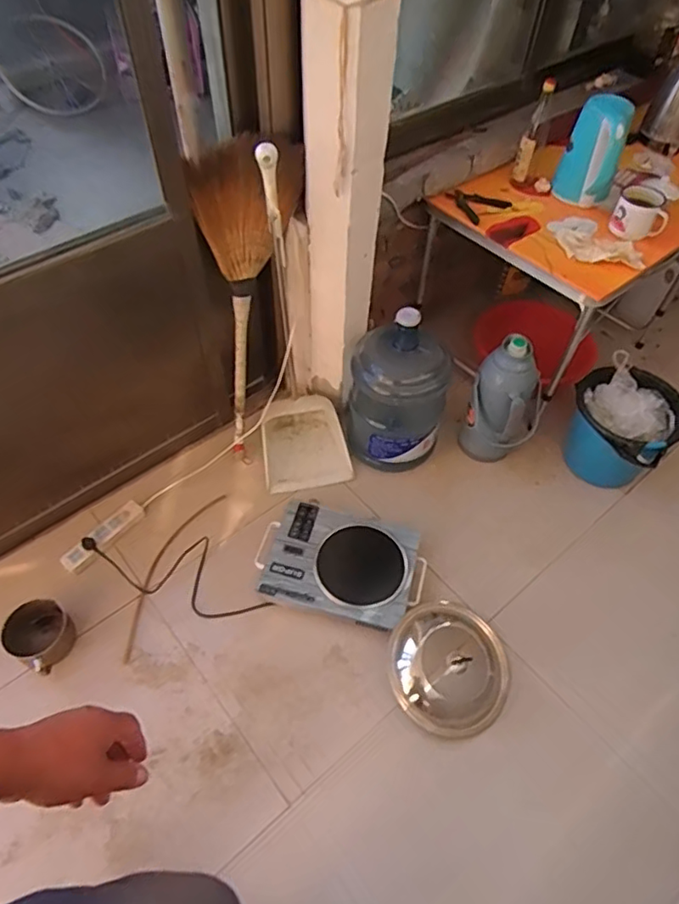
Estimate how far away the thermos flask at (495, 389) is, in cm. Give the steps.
Endpoints: (523, 335), (489, 462)
Actual size ≈ 34.8 cm
Size in the image = sqrt((523 - 489)^2 + (462 - 335)^2) = 131 px
Focal length ≈ 580 px
Depth = focal length * actual size / size in the image = 580 * 34.8 / 131 = 154.1 cm
